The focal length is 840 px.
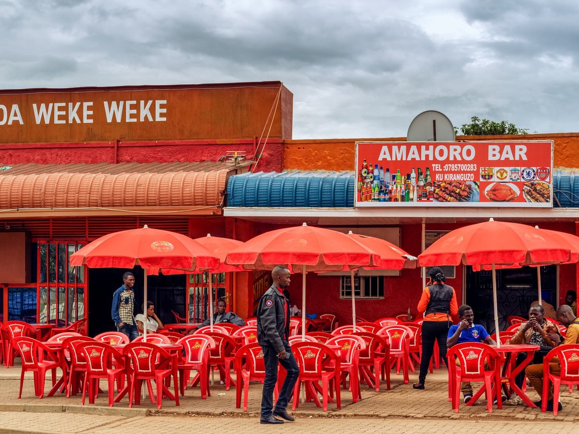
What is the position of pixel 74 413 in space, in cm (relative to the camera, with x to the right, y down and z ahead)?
(-273, 249, 1076)

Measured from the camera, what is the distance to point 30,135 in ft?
64.4

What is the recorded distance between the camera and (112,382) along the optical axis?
10881 mm

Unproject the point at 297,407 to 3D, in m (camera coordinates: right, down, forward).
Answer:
(0.10, 2.37, 10.50)

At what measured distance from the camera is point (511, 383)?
10.3 meters

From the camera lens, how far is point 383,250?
13666mm

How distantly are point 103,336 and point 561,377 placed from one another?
21.1ft

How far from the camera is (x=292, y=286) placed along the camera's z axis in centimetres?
1842

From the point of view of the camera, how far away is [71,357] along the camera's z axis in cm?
1145

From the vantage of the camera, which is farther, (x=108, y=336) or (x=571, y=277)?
(x=571, y=277)

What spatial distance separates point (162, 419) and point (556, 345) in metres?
4.81

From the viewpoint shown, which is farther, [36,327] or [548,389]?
[36,327]

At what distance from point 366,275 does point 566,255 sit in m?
7.30

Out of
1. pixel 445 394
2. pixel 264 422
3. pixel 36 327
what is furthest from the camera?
pixel 36 327

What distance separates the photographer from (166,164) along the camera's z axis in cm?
1829

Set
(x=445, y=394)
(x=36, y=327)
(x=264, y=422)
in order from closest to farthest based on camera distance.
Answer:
1. (x=264, y=422)
2. (x=445, y=394)
3. (x=36, y=327)

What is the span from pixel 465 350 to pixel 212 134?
10.1 metres

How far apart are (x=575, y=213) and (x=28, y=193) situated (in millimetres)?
10263

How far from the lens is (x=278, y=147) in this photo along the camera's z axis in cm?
1830

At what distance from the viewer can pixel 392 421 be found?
31.4 ft

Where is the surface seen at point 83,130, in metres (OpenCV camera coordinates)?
(-4.71, -1.98, 19.37)

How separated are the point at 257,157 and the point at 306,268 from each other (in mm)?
4842

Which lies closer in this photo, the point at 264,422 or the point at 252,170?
the point at 264,422
